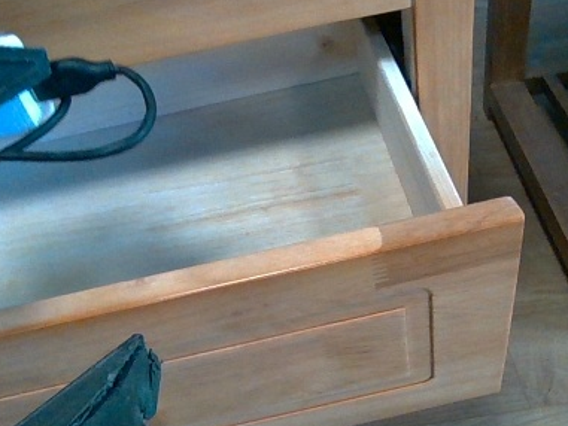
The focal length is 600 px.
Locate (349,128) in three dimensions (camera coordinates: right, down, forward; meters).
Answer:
(0.050, -0.064, 0.447)

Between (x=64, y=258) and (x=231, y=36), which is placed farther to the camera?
(x=64, y=258)

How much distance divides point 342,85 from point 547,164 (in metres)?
0.376

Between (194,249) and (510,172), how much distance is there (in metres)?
0.543

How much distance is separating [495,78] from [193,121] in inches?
20.98

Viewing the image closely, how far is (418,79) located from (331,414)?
21.3 cm

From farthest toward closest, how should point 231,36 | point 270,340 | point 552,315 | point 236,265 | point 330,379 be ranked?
point 552,315 > point 231,36 > point 330,379 > point 270,340 > point 236,265

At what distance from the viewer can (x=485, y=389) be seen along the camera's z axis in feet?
1.014

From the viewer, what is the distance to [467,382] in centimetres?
30.2

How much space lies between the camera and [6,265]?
1.392 feet

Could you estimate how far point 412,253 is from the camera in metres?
0.227

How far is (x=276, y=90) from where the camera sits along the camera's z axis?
499mm

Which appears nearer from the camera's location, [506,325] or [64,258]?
[506,325]

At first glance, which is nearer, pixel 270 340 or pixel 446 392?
pixel 270 340

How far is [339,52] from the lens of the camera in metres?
0.482

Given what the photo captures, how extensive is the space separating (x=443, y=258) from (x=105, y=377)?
0.169 m

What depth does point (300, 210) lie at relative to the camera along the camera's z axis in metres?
0.399

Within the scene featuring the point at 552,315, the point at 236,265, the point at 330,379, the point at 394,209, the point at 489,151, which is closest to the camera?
the point at 236,265

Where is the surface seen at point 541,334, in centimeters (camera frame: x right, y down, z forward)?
(27.9, 13.2, 61.9)

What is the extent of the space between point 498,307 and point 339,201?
0.158m

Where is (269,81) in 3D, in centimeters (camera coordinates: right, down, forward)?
(-1.2, -10.9, 49.5)

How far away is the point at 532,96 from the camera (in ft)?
2.791

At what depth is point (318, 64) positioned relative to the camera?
19.24 inches
